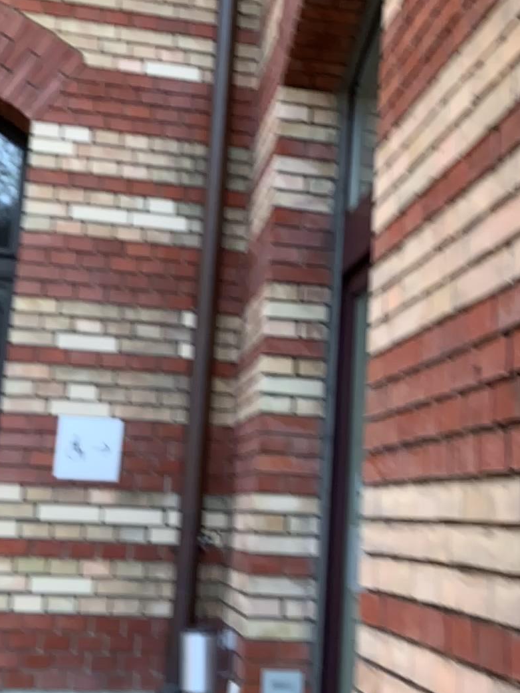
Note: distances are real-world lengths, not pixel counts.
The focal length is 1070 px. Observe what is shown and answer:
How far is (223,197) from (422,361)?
2763 millimetres

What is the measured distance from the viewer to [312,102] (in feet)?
13.3

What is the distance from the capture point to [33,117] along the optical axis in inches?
183

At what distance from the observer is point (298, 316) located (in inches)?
154

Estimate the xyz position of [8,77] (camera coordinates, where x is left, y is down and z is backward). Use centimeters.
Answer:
(110, -117, -466)

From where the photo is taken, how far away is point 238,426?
3.97m

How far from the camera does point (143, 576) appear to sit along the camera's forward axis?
14.5 ft

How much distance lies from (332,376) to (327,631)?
0.90m

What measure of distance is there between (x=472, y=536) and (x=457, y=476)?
0.12m

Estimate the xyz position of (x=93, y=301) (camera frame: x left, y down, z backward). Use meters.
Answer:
(0.71, -0.19, -4.56)

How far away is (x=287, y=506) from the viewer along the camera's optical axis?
377 centimetres

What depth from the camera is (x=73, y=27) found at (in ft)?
15.5

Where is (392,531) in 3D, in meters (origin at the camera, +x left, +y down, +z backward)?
(-0.25, 0.35, -2.03)

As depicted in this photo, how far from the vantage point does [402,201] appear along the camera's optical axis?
7.24 ft

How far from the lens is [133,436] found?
14.7 feet
